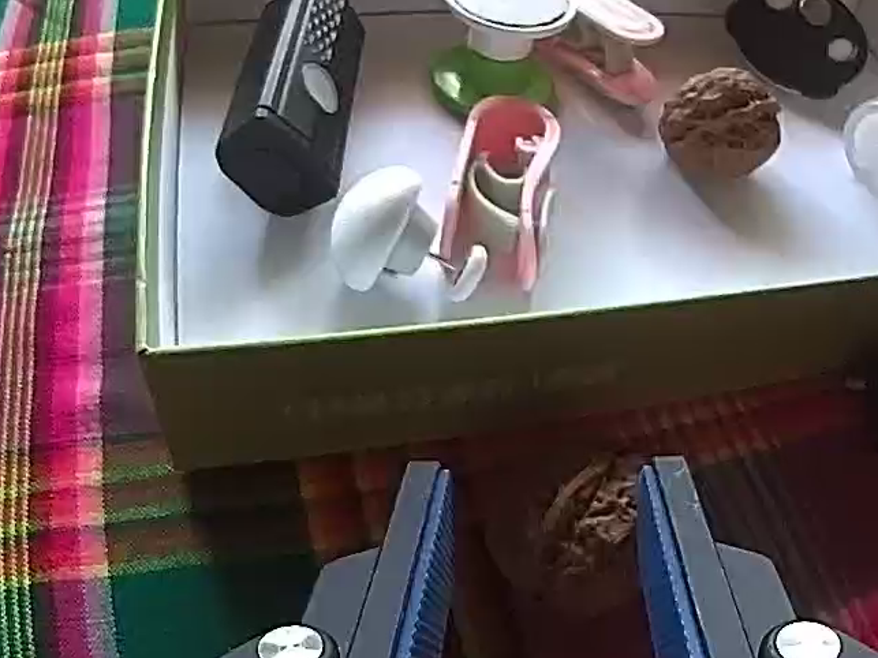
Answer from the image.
Tracing a straight line with your finger from the walnut at (720,122) toward the pink clip at (500,183), do you move right or left?
A) left
B) right
A
If the pink clip at (500,183) tows the walnut at (720,122) behind it, which way is the pair heading in the image, left or right?
A) right
B) left
B
